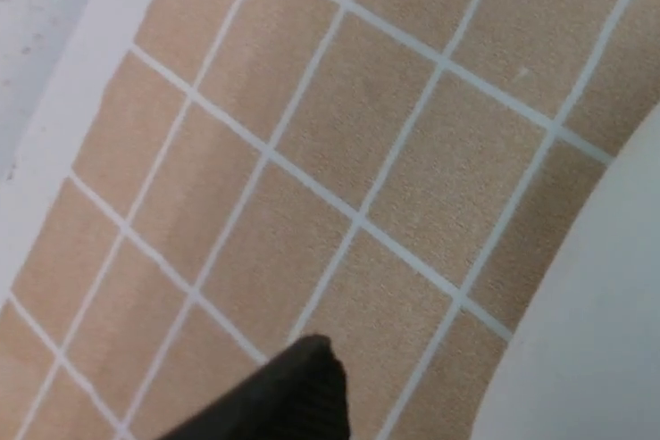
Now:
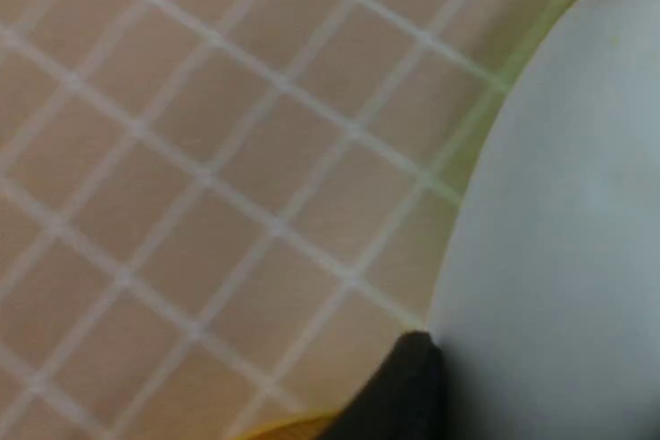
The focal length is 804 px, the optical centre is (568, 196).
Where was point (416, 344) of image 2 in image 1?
on the gripper
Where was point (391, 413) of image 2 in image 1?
on the gripper
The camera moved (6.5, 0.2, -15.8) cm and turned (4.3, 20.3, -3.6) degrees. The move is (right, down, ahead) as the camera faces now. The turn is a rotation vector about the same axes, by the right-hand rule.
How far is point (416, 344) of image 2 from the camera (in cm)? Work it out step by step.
Match in image 1: it moves with the camera, so can't triangulate
Depth ≈ 11.1 cm
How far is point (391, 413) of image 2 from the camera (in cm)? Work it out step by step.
Match in image 1: it moves with the camera, so can't triangulate
Depth ≈ 9.3 cm
